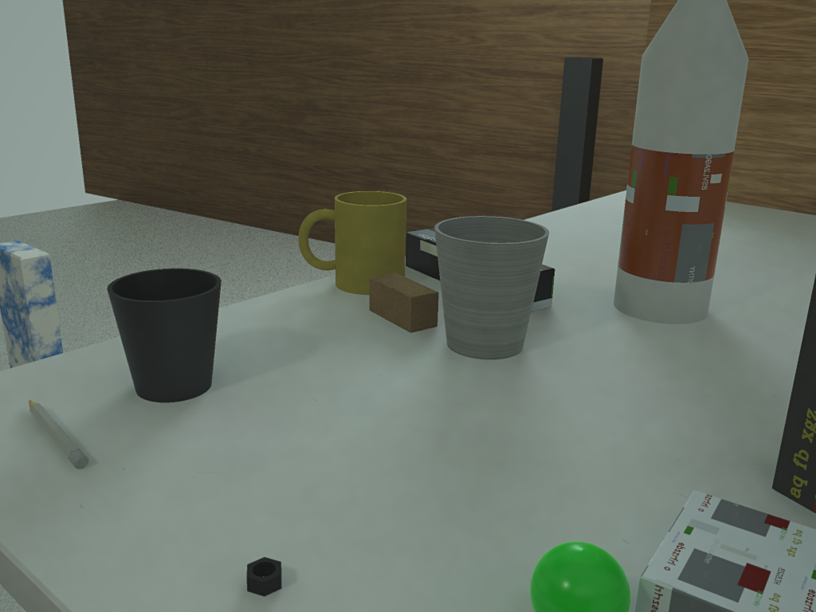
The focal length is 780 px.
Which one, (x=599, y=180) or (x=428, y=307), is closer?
(x=428, y=307)

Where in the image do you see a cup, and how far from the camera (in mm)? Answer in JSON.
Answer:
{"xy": [168, 330], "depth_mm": 523}

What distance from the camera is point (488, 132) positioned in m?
3.61

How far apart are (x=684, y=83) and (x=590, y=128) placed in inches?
108.30

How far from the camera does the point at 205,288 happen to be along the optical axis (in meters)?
0.58

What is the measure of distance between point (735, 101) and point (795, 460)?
34.6cm

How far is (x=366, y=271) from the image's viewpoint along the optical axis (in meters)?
0.77

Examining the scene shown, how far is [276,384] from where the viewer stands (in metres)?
0.58

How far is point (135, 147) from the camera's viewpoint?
4995 millimetres

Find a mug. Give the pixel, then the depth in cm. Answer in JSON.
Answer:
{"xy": [362, 238], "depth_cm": 76.0}

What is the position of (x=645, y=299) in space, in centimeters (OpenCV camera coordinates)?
(21.8, -0.6, 72.1)

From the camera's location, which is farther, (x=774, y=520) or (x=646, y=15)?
(x=646, y=15)

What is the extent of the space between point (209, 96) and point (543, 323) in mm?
4192

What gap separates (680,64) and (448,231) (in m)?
0.24

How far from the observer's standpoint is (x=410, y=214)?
3.97 m

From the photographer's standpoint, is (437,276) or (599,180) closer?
(437,276)

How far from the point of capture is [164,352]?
0.53 meters

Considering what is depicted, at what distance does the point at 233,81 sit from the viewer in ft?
14.39

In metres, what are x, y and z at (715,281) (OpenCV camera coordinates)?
(0.333, -0.026, 0.846)
